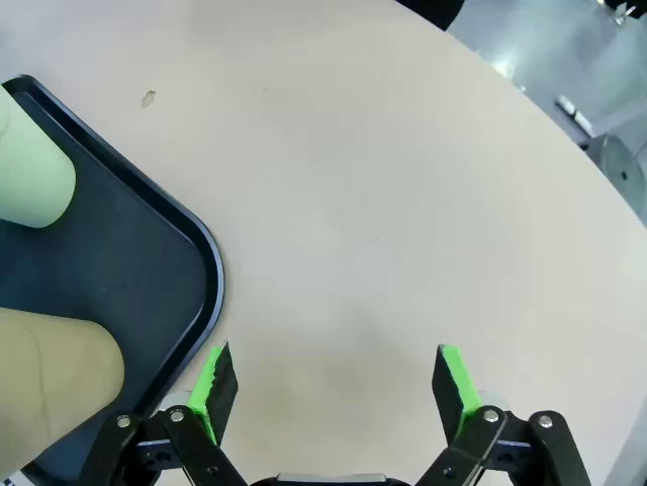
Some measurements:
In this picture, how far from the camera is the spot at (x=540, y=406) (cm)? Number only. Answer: 26.2
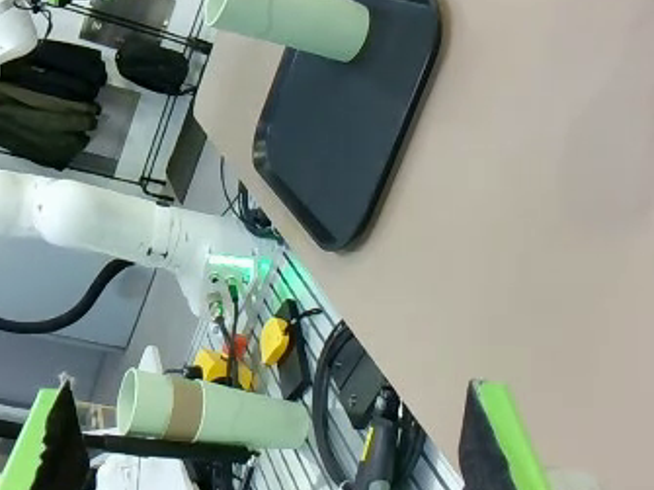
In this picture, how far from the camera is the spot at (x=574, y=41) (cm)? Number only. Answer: 45.2
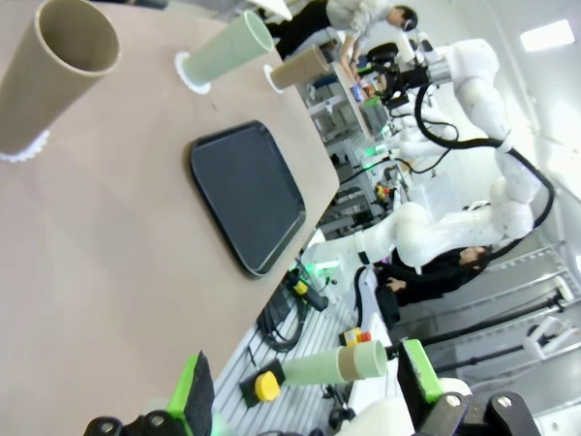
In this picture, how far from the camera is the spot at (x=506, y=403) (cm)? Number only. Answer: 7.8
